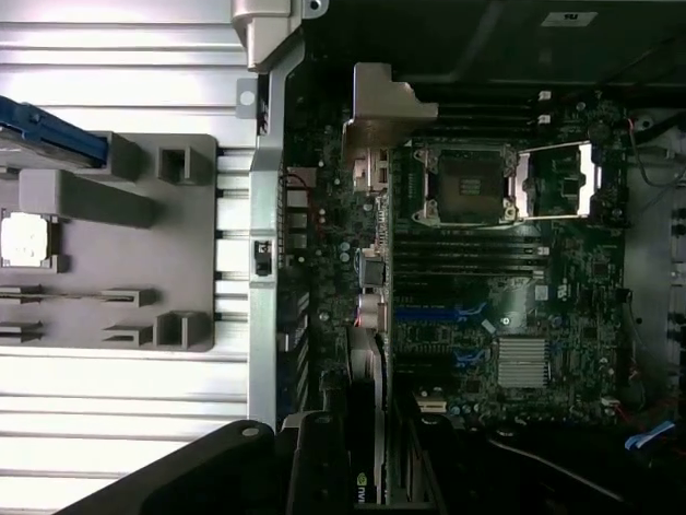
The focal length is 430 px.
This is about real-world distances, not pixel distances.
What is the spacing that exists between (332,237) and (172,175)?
0.508 feet

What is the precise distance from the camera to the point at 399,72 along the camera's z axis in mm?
375

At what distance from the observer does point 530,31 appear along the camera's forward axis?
29.6 centimetres

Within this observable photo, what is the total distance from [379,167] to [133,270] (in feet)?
1.123

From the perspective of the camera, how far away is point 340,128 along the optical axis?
15.43 inches

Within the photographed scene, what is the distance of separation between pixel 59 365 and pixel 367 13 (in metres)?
0.419

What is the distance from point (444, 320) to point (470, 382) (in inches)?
2.41

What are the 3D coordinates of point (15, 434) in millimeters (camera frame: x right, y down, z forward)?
(-324, 175, 420)

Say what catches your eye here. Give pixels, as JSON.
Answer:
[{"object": "silvery bracket", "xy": [381, 109]}]

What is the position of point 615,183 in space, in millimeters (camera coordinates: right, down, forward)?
(248, -68, 388)

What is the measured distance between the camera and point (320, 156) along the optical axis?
1.288ft

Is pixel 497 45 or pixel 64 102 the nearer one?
pixel 497 45

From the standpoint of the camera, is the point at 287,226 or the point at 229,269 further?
the point at 229,269

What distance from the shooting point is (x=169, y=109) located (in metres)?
0.414

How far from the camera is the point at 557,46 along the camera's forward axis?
1.040 ft

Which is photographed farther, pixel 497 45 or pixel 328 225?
pixel 328 225

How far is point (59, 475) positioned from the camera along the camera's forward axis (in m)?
0.418

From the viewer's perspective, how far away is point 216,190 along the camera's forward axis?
1.353ft
